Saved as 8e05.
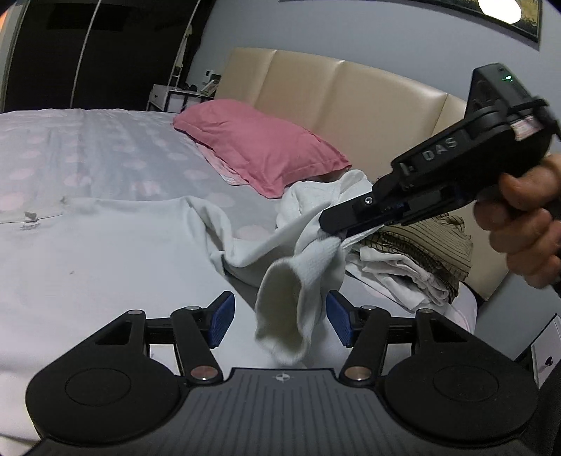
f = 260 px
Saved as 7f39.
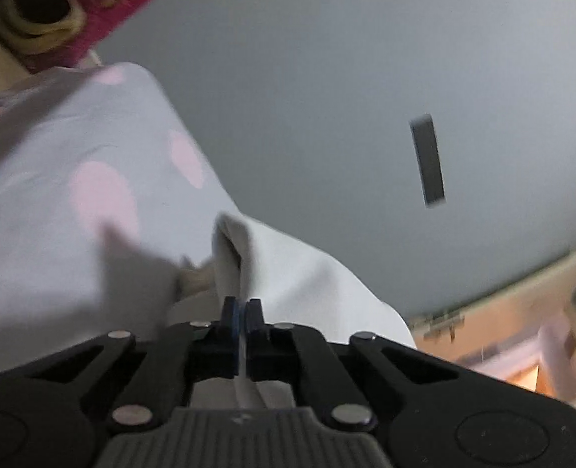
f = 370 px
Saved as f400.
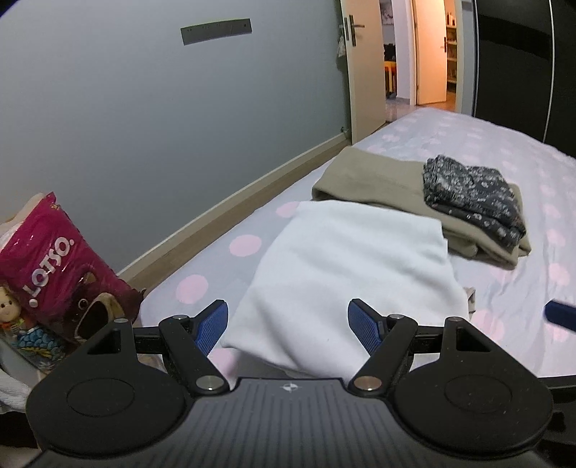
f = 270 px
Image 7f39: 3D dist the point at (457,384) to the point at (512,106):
59 inches
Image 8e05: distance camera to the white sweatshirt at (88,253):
12 inches
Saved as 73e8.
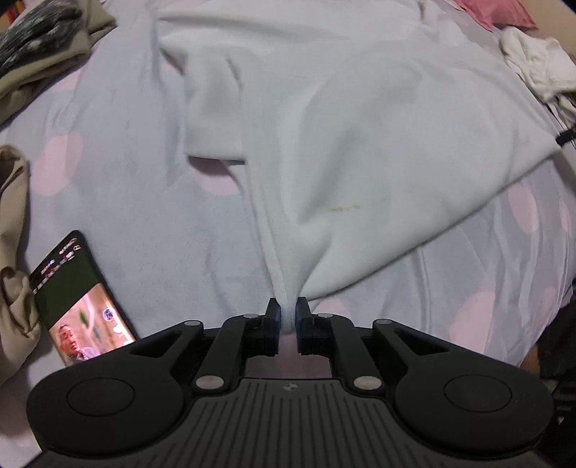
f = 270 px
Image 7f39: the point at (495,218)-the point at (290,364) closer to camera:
the point at (290,364)
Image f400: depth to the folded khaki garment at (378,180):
21 inches
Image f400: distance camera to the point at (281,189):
61 inches
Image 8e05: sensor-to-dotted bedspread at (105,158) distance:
23 inches
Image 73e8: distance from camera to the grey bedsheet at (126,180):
7 inches
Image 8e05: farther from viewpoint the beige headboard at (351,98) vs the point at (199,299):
the beige headboard at (351,98)
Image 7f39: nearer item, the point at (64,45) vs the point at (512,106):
the point at (64,45)
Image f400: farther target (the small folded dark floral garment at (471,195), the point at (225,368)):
the small folded dark floral garment at (471,195)
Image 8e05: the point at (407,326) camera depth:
3 inches
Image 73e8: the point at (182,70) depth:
8 inches
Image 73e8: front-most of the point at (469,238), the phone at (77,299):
the phone at (77,299)
